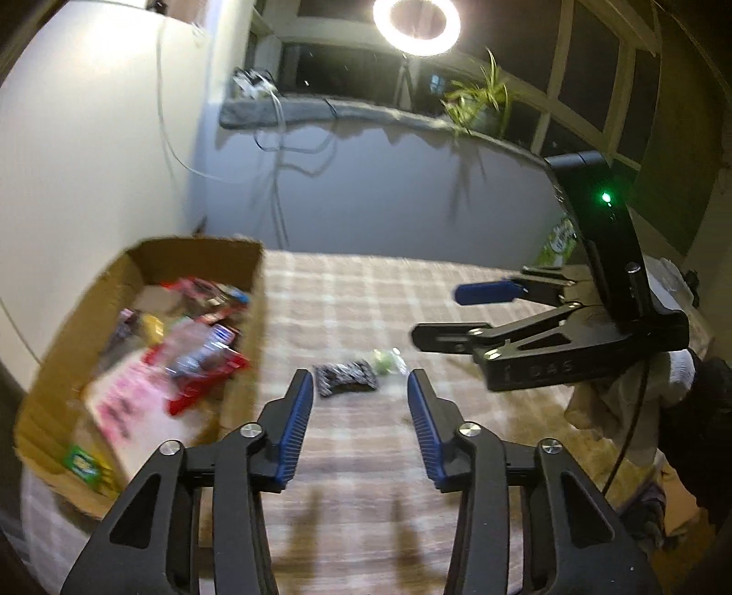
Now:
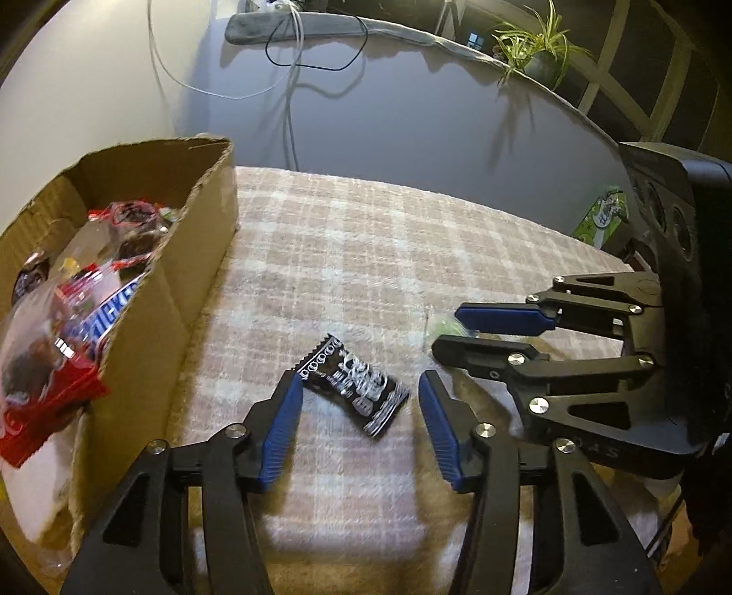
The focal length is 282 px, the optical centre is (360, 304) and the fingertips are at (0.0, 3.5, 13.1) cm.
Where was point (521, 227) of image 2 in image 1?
[463, 274]
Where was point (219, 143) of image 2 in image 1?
[255, 245]
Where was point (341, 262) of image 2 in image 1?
[335, 315]
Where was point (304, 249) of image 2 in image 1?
[310, 308]
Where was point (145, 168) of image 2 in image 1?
[198, 255]
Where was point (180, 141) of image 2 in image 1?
[227, 241]
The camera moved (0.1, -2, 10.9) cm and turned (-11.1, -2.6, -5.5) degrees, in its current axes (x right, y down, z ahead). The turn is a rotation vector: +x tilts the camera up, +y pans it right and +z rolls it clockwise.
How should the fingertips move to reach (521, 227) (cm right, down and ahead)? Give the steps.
In image 1: (463, 274)
Lens distortion: too large to triangulate
Depth: about 26.6 cm
Right of the camera: about 17.7 cm
Down from the camera: about -8.4 cm
Offset = (right, down, depth) - fingertips = (17.7, -8.4, 26.6) - (0.0, 3.5, 13.1) = (17.7, -11.9, 13.5) cm
Would the fingertips close on that exact spot? no
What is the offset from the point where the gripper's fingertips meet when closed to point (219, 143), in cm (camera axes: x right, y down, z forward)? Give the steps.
In image 1: (255, 245)
Lens distortion: too large to triangulate
Depth: about 13.3 cm
Right of the camera: about -8.5 cm
Down from the camera: about -9.7 cm
Offset = (right, down, depth) - fingertips = (-8.5, -9.7, 13.3) - (0.0, 3.5, 13.1) = (-8.5, -13.2, 0.2) cm
Would the fingertips close on that exact spot? no
